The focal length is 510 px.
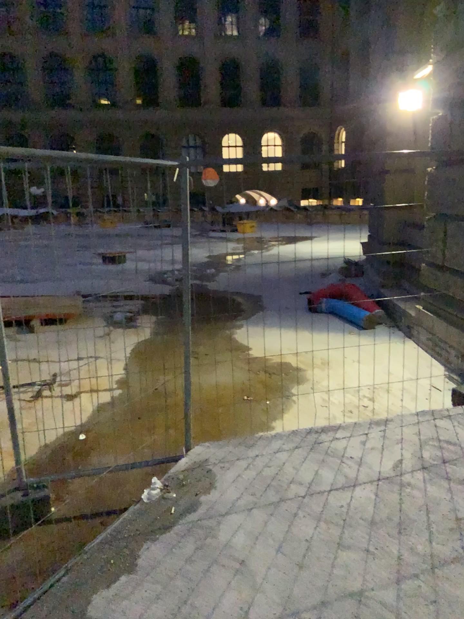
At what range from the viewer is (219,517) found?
2465 millimetres

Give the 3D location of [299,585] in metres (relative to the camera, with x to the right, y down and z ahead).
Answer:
(0.27, 1.12, 2.05)

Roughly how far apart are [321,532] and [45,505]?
1551 mm

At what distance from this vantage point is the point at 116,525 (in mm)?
2463

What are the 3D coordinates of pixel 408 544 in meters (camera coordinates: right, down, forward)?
(0.76, 1.03, 2.20)

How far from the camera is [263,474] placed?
2803mm

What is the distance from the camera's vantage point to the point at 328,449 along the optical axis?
3.01m

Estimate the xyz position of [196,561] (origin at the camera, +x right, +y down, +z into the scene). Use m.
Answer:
(-0.15, 1.11, 2.20)

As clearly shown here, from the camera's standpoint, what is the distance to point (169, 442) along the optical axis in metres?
3.13

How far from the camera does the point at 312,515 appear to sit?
2438 millimetres

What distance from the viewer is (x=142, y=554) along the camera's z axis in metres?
2.26

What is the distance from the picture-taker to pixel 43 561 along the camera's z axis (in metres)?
2.42

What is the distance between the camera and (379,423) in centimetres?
327

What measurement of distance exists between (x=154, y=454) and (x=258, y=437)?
649 millimetres
